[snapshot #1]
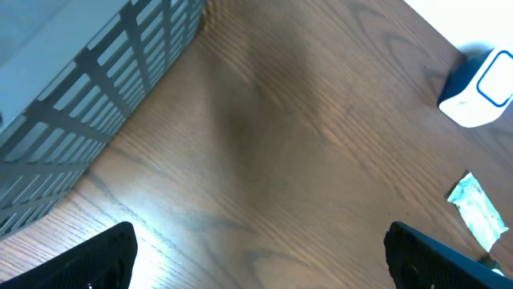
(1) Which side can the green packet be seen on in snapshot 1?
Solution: Right
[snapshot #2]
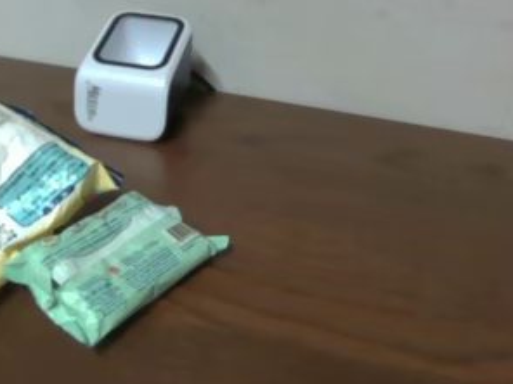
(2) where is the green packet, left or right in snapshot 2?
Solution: Left
